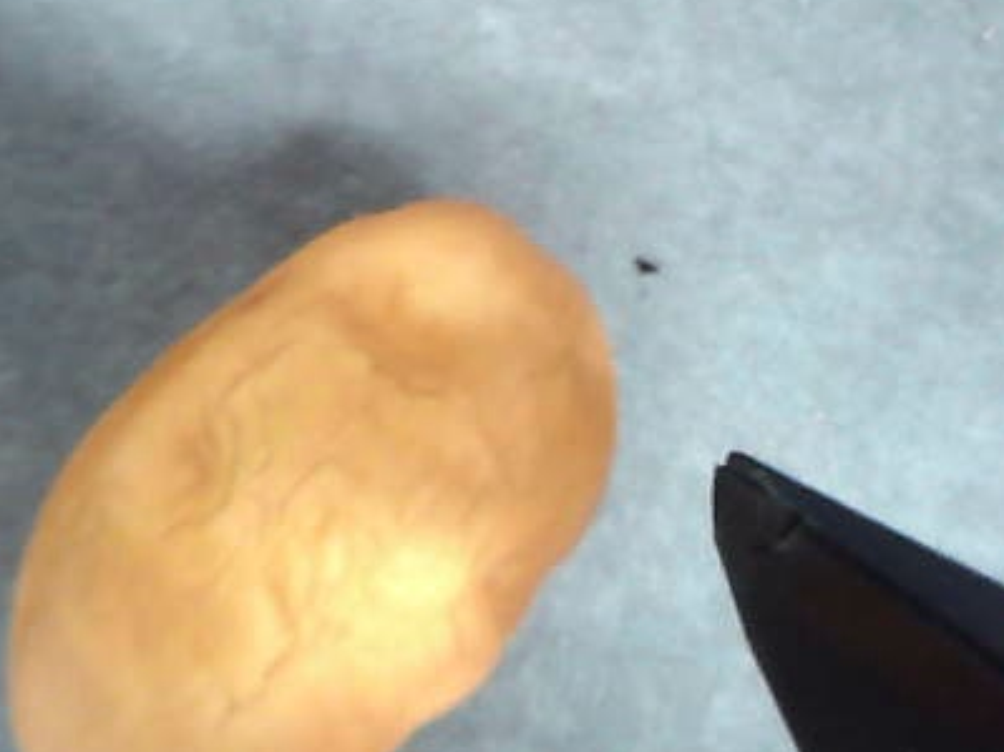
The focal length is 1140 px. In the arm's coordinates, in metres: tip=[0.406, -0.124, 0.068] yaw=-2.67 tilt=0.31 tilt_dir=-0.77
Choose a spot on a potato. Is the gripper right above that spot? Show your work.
Potato: pixel (295, 541)
Where the gripper would land: (333, 495)
Gap right in the image ≈ -0.005 m
Gap up in the image ≈ -0.005 m
Image right, in the arm's axes = (cos(yaw), sin(yaw)) = (cos(-2.67), sin(-2.67)) = (-0.891, -0.454)
Image up, in the arm's axes = (-sin(yaw), cos(yaw)) = (0.454, -0.891)
Move = gap right × image right + gap up × image up = -0.005 × (-0.891, -0.454) + (-0.005) × (0.454, -0.891) = (0.002, 0.007) m
New position = tip + move = (0.406, -0.124) + (0.002, 0.007) = (0.408, -0.117) m
Distance to move = √(0.002² + 0.007²) = 0.007 m
Lined up (within 0.02 m)? 0.007 < 0.02, so yes
